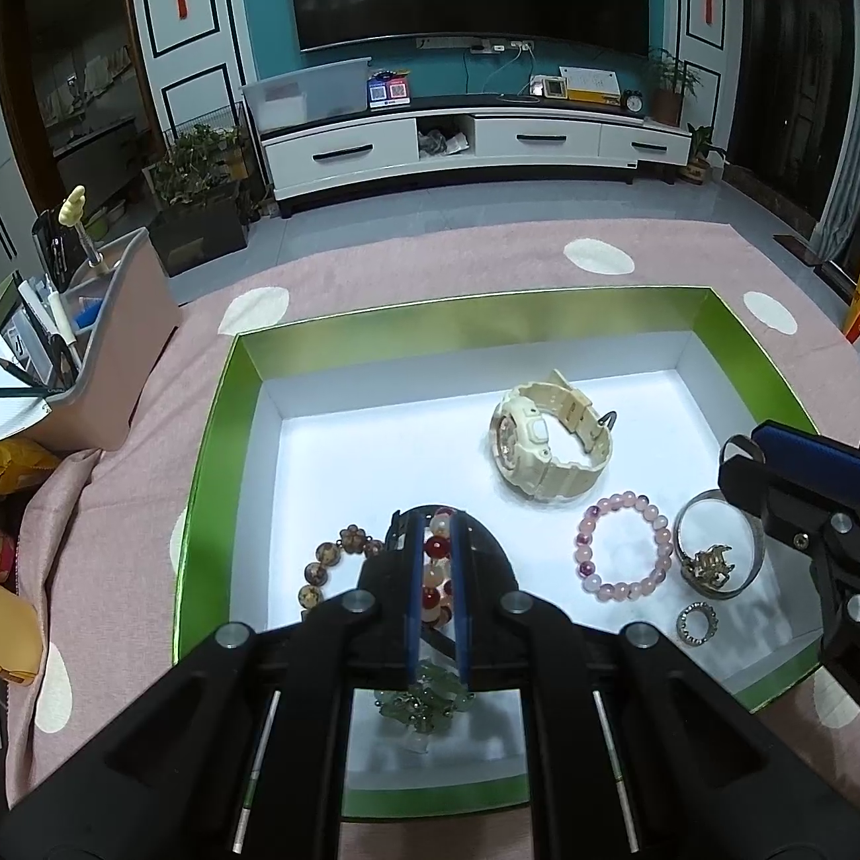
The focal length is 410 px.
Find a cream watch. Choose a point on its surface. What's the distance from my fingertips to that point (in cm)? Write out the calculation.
Where the fingertips would meet: at (433, 525), depth ≈ 13.1 cm
Cream watch: at (524, 458), depth ≈ 18.0 cm
Forward = object depth - fingertip depth = 18.0 - 13.1 = 4.9 cm
Right of the fingertips ≈ 4.1 cm
Down from the fingertips ≈ -1.7 cm
Distance = √(forward² + right² + down²) = √(4.9² + 4.1² + (-1.7)²) = 6.6 cm
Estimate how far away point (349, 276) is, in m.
0.341
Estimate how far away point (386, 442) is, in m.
0.230
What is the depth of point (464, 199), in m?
1.472
